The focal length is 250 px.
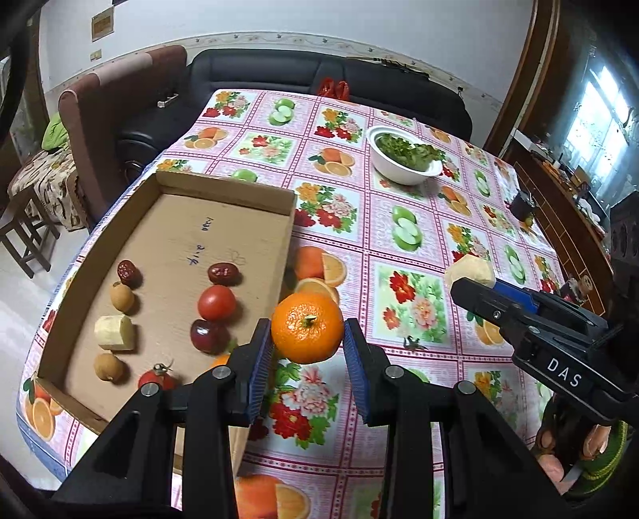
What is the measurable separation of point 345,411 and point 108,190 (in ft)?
4.950

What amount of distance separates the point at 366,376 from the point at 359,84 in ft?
4.962

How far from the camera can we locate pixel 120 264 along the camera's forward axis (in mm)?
206

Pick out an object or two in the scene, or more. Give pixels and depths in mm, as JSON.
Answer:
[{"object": "pale cut chunk", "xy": [114, 331], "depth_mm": 158}]

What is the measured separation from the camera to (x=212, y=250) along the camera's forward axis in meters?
0.260

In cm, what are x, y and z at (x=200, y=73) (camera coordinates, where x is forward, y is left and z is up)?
(108.6, 65.9, 116.8)

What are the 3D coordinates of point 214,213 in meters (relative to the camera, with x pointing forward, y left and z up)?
(0.294, 0.118, 0.061)

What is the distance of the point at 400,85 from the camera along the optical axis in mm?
1115

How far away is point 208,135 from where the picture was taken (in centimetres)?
41.0

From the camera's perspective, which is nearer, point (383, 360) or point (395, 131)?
point (383, 360)

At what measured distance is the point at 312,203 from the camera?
33.7 cm

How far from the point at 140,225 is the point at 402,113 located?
1495 mm

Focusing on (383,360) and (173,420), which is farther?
(383,360)

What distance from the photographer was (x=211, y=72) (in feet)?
3.595

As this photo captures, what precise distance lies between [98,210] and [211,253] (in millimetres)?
1426

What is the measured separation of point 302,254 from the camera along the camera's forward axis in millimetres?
282

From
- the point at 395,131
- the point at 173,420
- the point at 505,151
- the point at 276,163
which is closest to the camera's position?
the point at 173,420

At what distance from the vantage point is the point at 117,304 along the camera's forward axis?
183 millimetres
